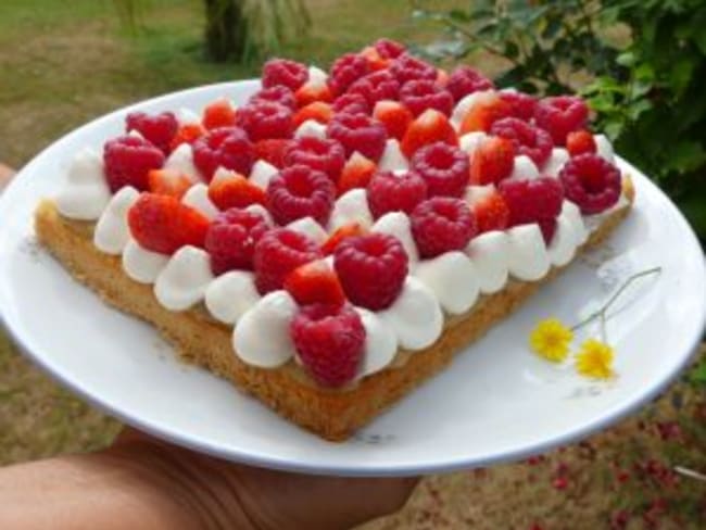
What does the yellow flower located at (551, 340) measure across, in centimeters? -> Approximately 1.3 centimeters.
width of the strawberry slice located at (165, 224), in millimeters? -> Approximately 16 millimeters.
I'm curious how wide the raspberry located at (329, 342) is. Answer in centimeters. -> Approximately 1.9 centimeters.
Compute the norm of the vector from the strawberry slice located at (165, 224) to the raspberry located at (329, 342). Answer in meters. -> Approximately 0.074 meters.
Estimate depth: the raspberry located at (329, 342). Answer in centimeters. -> Approximately 44.8 centimeters.
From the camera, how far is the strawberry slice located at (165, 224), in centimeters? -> Approximately 49.4 centimeters.
